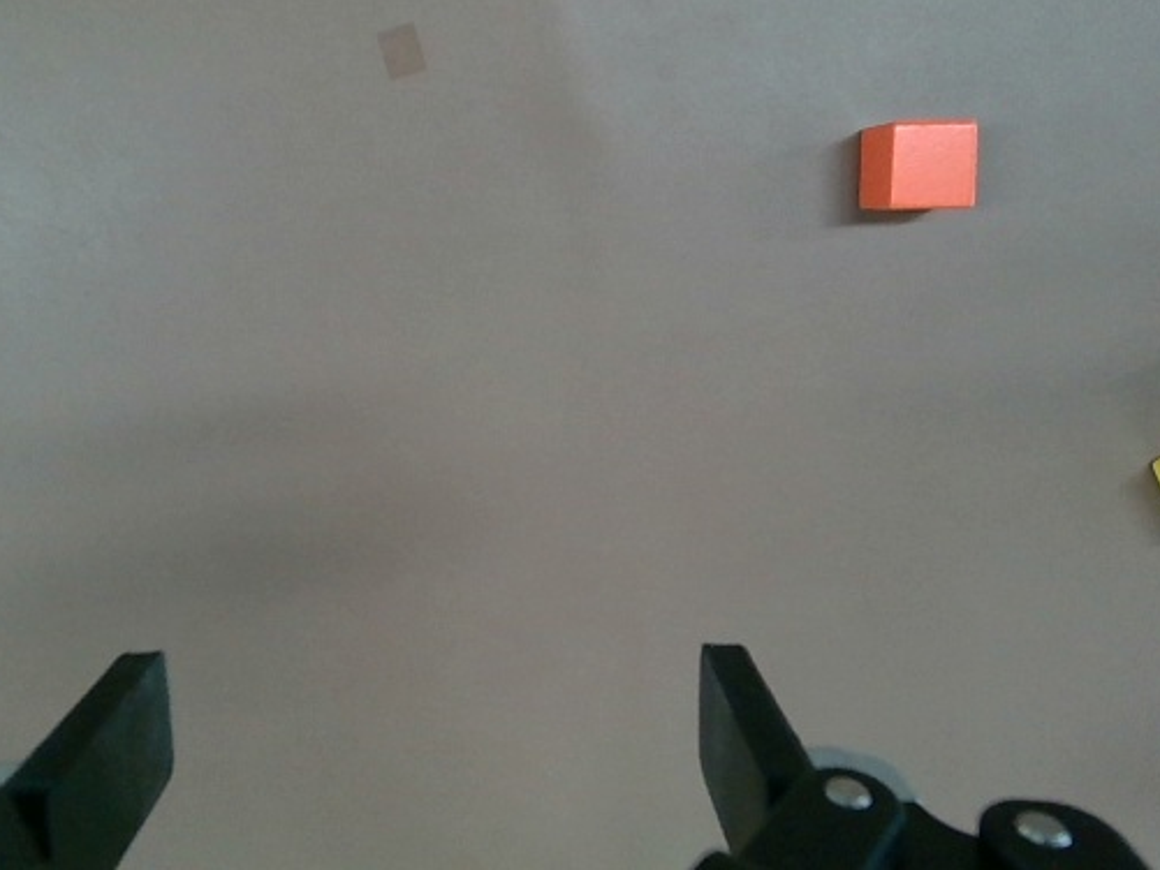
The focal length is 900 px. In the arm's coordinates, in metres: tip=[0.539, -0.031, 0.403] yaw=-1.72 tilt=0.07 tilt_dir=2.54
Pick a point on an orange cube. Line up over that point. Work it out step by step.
Orange cube: at (918, 165)
Spot straight below the gripper: (498, 328)
Offset right in the picture ~ 0.238 m
Offset up in the picture ~ 0.096 m
Picture right, in the arm's axes = (cos(yaw), sin(yaw)) = (cos(-1.72), sin(-1.72)) = (-0.149, -0.989)
Picture up, in the arm's axes = (-sin(yaw), cos(yaw)) = (0.989, -0.149)
Move = offset right * picture right + offset up * picture up = 0.238 * (-0.149, -0.989) + 0.096 * (0.989, -0.149) = (0.059, -0.250) m
Goal = tip + move = (0.539, -0.031) + (0.059, -0.250) = (0.598, -0.281) m
Distance to move = sqrt(0.059**2 + (-0.250)**2) = 0.257 m
Lined up to begin with (within 0.02 m)? 0.257 >= 0.02, so no
